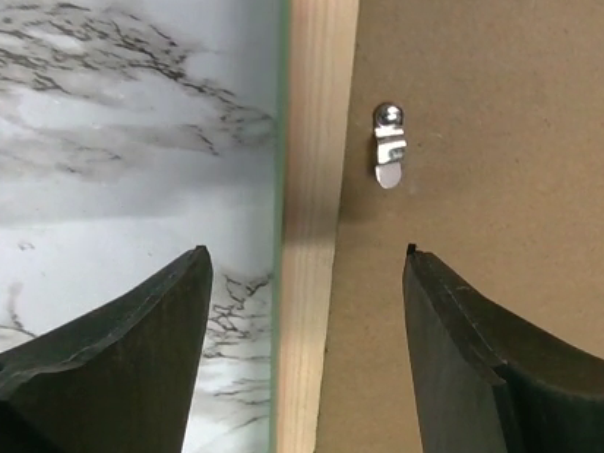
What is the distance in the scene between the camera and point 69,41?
134mm

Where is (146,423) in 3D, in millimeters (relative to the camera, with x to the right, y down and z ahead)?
(-26, 33, 100)

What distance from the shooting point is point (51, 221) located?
163 millimetres

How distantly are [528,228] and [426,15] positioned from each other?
0.080 meters

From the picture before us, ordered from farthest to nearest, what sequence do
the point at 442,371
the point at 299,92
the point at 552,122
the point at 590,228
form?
the point at 590,228, the point at 552,122, the point at 299,92, the point at 442,371

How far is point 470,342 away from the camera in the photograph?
8.6 centimetres

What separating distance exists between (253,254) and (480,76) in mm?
86

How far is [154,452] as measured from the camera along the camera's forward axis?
0.104 m

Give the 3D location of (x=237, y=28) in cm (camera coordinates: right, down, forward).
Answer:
(-1.5, -4.8, 13.7)

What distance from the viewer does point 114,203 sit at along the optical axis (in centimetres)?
16.2

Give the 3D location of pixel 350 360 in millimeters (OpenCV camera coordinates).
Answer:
(17, 47, 203)

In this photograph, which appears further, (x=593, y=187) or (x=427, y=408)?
(x=593, y=187)

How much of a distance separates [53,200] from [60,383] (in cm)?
10.0

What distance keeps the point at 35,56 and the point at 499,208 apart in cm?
13.1

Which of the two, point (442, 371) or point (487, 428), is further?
point (442, 371)

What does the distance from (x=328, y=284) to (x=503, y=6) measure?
3.47 inches

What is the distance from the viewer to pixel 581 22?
135mm

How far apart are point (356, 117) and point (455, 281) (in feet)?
0.168

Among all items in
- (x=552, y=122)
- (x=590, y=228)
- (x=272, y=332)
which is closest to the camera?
(x=552, y=122)

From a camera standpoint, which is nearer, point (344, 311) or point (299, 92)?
point (299, 92)

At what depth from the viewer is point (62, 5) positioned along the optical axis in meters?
0.129

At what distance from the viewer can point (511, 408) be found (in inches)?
2.52

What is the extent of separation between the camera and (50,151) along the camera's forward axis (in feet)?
0.492
